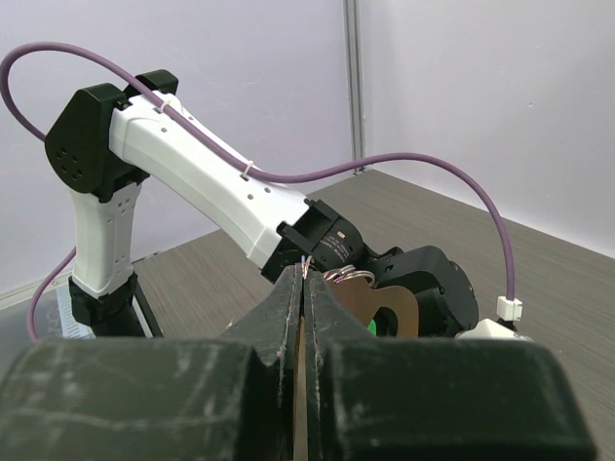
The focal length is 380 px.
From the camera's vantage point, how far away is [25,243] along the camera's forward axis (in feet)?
2.501

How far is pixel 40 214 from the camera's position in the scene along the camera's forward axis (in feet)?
2.483

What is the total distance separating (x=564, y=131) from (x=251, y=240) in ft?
2.111

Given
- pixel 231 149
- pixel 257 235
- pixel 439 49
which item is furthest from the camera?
pixel 439 49

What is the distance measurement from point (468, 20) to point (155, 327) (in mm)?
818

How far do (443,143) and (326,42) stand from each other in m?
0.392

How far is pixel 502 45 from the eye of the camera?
70.4cm

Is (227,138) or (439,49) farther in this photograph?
(227,138)

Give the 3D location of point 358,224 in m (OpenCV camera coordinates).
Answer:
(0.115, -0.013, 0.868)

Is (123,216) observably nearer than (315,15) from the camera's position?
Yes

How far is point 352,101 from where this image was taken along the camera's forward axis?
3.516ft

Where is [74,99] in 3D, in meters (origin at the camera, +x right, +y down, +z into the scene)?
(-0.190, -0.107, 0.310)

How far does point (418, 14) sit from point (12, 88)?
0.807m

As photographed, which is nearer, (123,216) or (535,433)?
(535,433)

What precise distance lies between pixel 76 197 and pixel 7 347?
43.5cm

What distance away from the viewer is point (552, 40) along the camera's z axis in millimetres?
634

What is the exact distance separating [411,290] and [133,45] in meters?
0.735

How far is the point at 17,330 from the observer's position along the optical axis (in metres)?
0.682

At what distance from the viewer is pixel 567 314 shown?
567 mm

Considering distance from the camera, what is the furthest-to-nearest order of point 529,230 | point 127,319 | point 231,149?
point 529,230
point 127,319
point 231,149

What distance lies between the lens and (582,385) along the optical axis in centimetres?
46.7

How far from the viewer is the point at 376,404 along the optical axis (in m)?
0.031

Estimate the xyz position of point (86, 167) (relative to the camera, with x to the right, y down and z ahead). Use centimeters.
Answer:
(-20.2, -5.8, 34.7)
